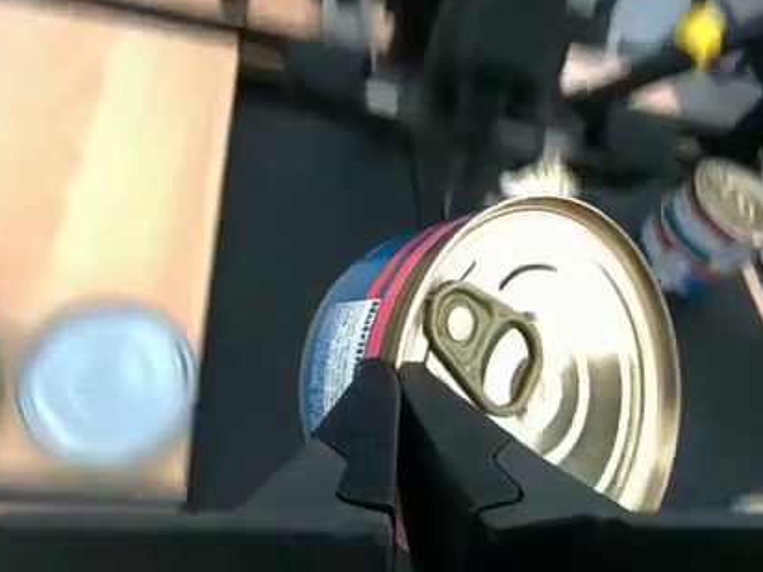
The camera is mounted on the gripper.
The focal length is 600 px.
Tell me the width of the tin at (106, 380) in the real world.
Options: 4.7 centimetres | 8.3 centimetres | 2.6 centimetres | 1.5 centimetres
8.3 centimetres
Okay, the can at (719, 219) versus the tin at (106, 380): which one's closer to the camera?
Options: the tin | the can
the tin
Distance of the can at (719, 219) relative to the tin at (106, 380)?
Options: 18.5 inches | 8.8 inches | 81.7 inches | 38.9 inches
18.5 inches
